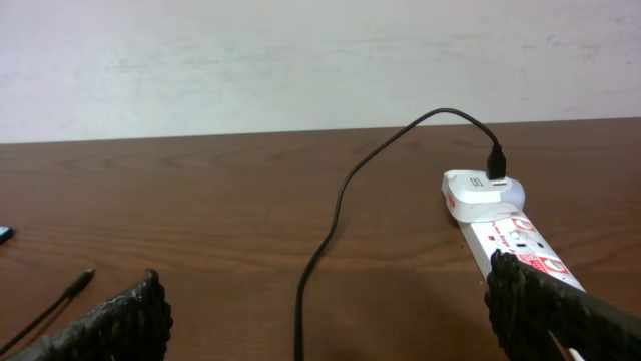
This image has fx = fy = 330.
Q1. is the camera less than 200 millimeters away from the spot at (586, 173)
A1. No

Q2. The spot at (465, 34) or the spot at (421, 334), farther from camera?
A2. spot at (465, 34)

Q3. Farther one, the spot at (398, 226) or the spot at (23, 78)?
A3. spot at (23, 78)

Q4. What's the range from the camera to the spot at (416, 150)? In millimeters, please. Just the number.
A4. 524

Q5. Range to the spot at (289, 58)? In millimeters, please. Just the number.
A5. 560

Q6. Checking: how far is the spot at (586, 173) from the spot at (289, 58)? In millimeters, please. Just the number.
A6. 471

